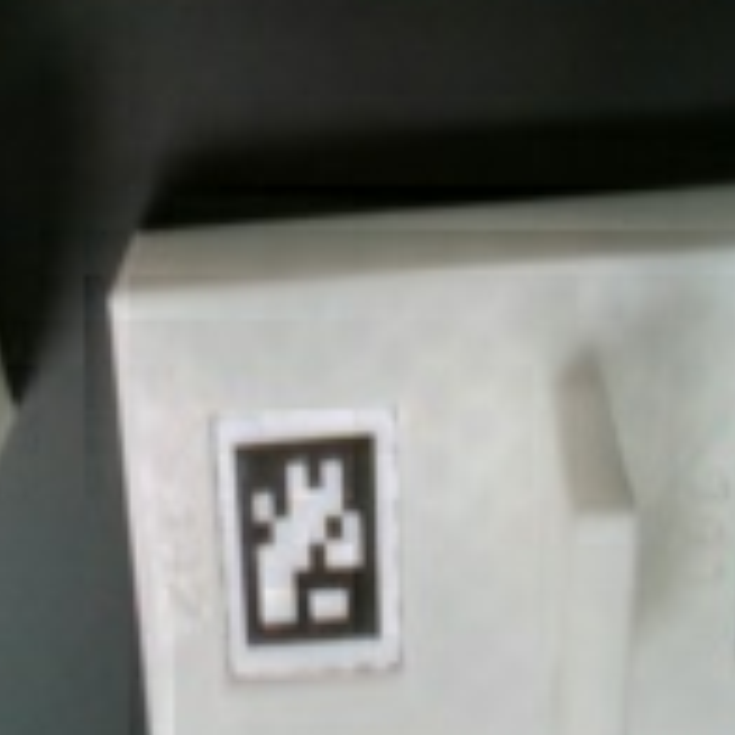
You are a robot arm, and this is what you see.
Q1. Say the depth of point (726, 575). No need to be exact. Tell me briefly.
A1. The estimated depth of point (726, 575) from the camera is 13 cm.

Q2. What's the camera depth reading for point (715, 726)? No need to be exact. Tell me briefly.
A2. Measured from the camera, point (715, 726) is 14 cm away.

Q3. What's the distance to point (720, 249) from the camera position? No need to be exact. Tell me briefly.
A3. From the viewpoint of this photo, point (720, 249) is 12 cm away.

